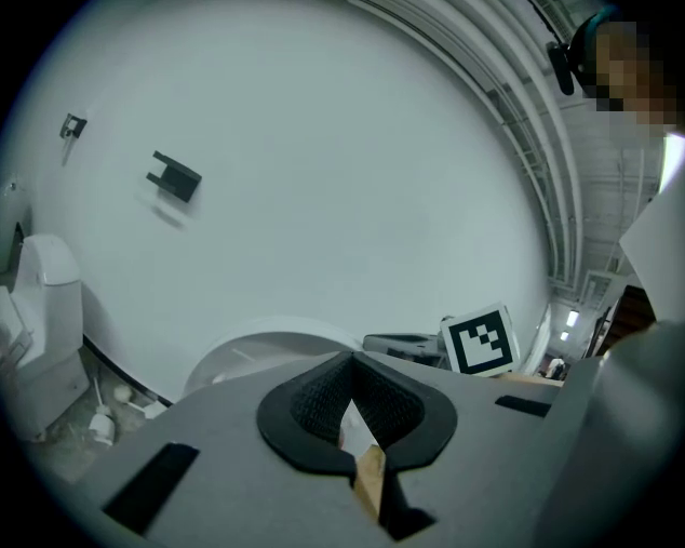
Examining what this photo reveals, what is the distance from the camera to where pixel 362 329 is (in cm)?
64.6

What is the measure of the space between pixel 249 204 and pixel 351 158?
0.380m

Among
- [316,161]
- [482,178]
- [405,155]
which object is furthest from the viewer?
[482,178]

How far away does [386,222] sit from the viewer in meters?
0.586

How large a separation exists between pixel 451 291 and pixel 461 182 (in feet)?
1.870

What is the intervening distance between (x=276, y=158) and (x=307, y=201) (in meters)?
0.180

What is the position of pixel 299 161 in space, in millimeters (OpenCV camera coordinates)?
(-142, -368, 467)

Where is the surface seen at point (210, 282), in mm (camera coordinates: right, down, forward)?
(-440, 30, 464)

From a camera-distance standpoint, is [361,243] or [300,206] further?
[361,243]

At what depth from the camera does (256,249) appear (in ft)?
1.605

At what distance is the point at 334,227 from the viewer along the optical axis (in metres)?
0.541

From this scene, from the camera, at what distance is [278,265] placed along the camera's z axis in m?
0.517

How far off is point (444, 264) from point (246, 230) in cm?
82.9

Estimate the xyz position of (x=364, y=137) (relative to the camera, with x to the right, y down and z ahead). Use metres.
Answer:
(0.078, -0.504, 0.498)

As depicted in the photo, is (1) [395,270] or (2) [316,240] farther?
(1) [395,270]

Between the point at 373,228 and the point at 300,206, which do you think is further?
the point at 373,228

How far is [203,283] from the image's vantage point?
18.02 inches

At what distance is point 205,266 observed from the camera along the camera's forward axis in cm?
45.1

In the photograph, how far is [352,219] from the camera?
1.810 feet

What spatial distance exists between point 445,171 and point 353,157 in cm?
46.2

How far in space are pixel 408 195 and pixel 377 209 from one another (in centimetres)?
15.8

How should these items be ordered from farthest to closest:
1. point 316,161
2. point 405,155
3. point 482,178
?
1. point 482,178
2. point 405,155
3. point 316,161

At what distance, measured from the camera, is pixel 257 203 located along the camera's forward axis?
1.518ft
